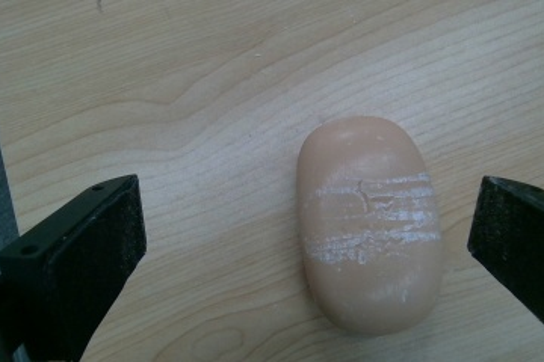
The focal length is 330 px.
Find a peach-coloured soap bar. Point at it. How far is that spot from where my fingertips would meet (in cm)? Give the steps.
Where the fingertips would meet: pixel (301, 187), depth ~ 11.2 cm
Peach-coloured soap bar: pixel (370, 225), depth ~ 12.9 cm
Forward = object depth - fingertip depth = 12.9 - 11.2 = 1.7 cm
Right of the fingertips ~ 2.9 cm
Down from the fingertips ~ 1.5 cm
Distance = sqrt(forward**2 + right**2 + down**2) = sqrt(1.7**2 + 2.9**2 + 1.5**2) = 3.7 cm
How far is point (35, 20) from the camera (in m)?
0.184
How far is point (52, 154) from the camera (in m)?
0.171
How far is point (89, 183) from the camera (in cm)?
16.7
